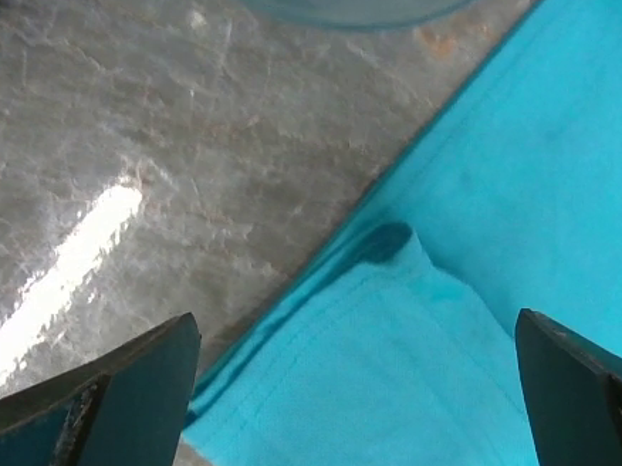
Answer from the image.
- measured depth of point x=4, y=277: 22 centimetres
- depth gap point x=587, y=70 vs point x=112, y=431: 16 centimetres
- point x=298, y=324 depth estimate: 23 centimetres
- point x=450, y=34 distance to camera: 25 centimetres
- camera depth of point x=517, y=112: 25 centimetres
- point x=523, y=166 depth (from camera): 25 centimetres
